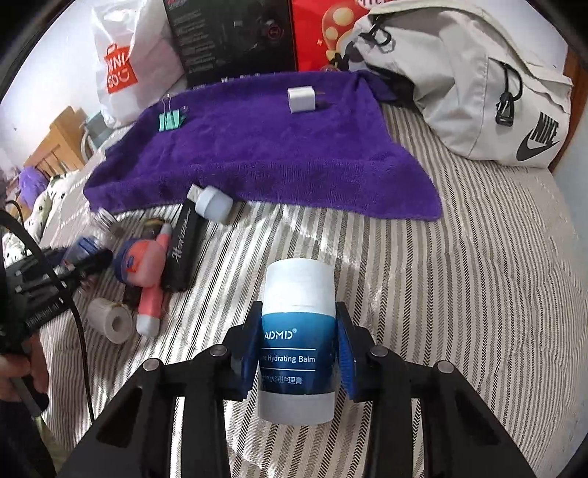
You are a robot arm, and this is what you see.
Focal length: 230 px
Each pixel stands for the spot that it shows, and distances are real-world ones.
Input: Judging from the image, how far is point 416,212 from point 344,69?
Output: 24.4 centimeters
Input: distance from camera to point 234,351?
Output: 7.4 centimeters
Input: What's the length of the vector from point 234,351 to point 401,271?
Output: 11.2 centimeters
